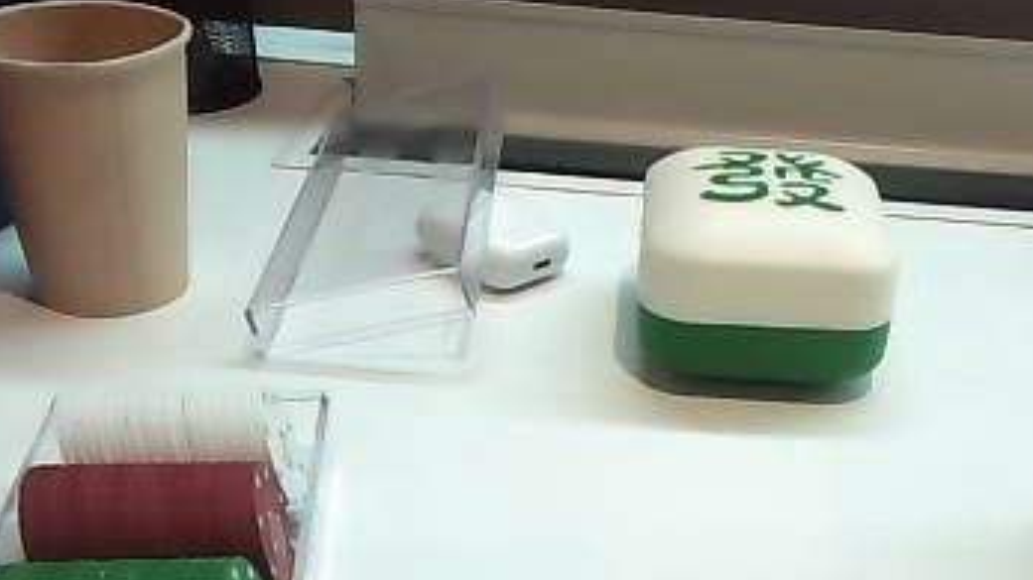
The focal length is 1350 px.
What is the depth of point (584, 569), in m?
0.372
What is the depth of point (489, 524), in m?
0.387
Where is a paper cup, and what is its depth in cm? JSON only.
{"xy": [78, 75], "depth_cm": 42.6}
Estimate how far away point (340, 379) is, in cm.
45.2
